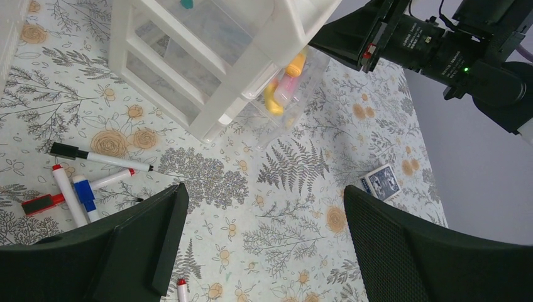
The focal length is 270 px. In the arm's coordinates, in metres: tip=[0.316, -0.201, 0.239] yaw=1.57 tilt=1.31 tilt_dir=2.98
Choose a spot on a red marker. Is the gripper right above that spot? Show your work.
Red marker: pixel (182, 284)
Where the gripper would land: (168, 230)
Offset right in the picture ~ 0.022 m
Offset up in the picture ~ -0.060 m
Picture right, in the arm's axes = (cos(yaw), sin(yaw)) = (cos(1.57), sin(1.57)) = (0.001, 1.000)
Picture up, in the arm's axes = (-sin(yaw), cos(yaw)) = (-1.000, 0.001)
Move = offset right * picture right + offset up * picture up = 0.022 * (0.001, 1.000) + (-0.060) * (-1.000, 0.001) = (0.060, 0.022) m
New position = tip + move = (0.316, -0.201) + (0.060, 0.022) = (0.376, -0.179) m
Distance to move = sqrt(0.060**2 + 0.022**2) = 0.064 m
Lined up (within 0.02 m)? 0.064 >= 0.02, so no
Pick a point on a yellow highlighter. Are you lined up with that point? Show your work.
Yellow highlighter: pixel (296, 69)
Where the gripper would land: (168, 230)
Offset right in the picture ~ 0.111 m
Offset up in the picture ~ 0.203 m
Picture right, in the arm's axes = (cos(yaw), sin(yaw)) = (cos(1.57), sin(1.57)) = (0.001, 1.000)
Picture up, in the arm's axes = (-sin(yaw), cos(yaw)) = (-1.000, 0.001)
Move = offset right * picture right + offset up * picture up = 0.111 * (0.001, 1.000) + 0.203 * (-1.000, 0.001) = (-0.203, 0.111) m
New position = tip + move = (0.316, -0.201) + (-0.203, 0.111) = (0.113, -0.090) m
Distance to move = sqrt((-0.203)**2 + 0.111**2) = 0.231 m
Lined up (within 0.02 m)? 0.231 >= 0.02, so no
